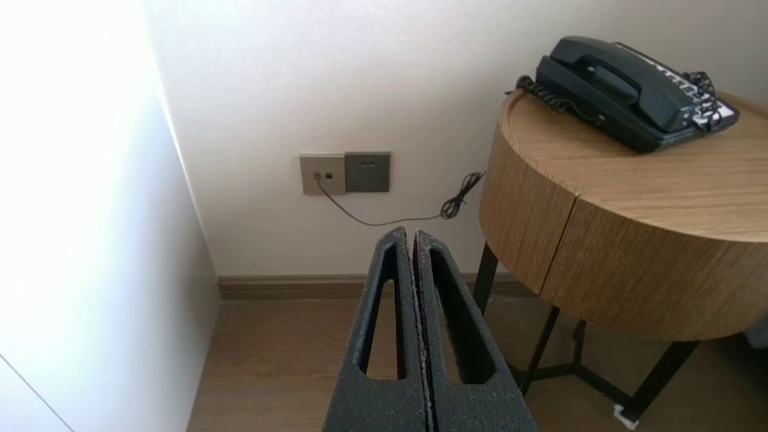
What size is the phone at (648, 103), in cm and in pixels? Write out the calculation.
Actual size ≈ 23.2 cm
Edges: (538, 65), (722, 129)
Size in pixels = √((722 − 538)² + (129 − 65)²) = 195 px
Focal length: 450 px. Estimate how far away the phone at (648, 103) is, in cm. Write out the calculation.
Distance = focal length × actual size ÷ size in pixels = 450 × 23.2 ÷ 195 = 53.5 cm
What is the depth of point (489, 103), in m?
0.848
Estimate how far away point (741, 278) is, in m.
0.456
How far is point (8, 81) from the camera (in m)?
0.459
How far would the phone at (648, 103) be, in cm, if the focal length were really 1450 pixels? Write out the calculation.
Distance = focal length × actual size ÷ size in pixels = 1450 × 23.2 ÷ 195 = 172.5 cm
